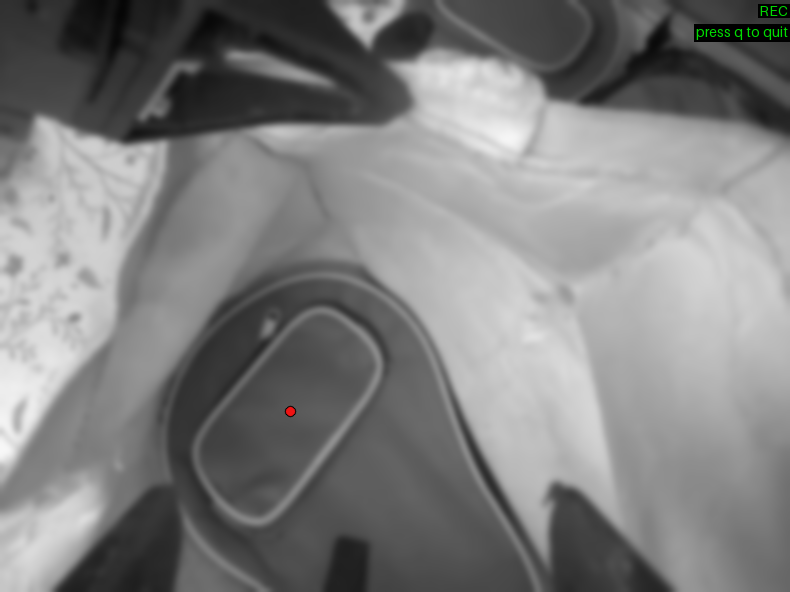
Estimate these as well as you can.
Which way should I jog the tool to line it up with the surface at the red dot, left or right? Confirmed: left.
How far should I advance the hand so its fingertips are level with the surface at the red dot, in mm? 199 millimetres forward.
